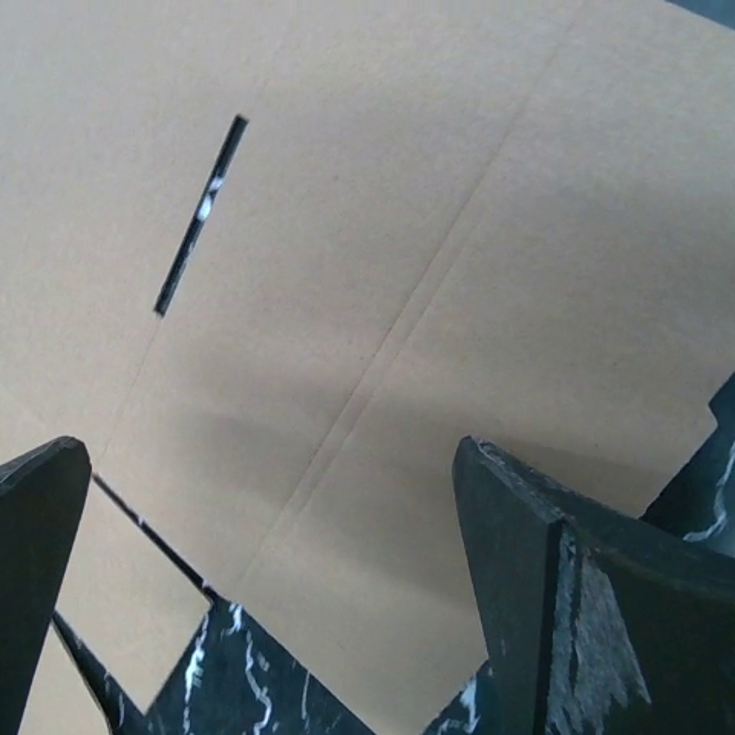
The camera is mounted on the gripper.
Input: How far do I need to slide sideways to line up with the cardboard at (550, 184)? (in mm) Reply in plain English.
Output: For the fingers to line up with the cardboard at (550, 184), the hand should shift 60 mm to the right.
